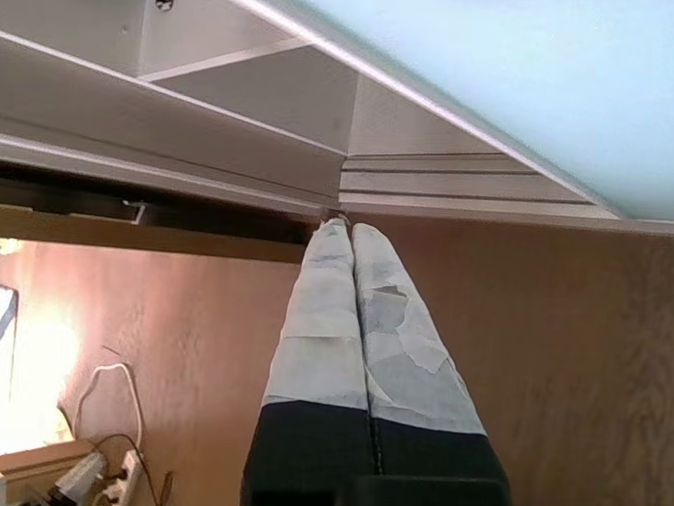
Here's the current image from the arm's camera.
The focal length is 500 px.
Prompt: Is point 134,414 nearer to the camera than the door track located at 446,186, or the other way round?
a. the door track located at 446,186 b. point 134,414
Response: a. the door track located at 446,186

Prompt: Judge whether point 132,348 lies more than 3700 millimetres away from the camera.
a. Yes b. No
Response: b. No

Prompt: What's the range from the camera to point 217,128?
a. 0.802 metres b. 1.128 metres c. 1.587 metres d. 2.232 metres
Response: a. 0.802 metres

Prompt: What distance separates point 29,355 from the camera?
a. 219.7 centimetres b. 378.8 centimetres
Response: a. 219.7 centimetres

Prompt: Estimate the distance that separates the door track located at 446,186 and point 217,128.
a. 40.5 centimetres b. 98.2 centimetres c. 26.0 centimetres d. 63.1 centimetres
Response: a. 40.5 centimetres

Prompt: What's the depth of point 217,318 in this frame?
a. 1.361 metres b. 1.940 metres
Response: a. 1.361 metres

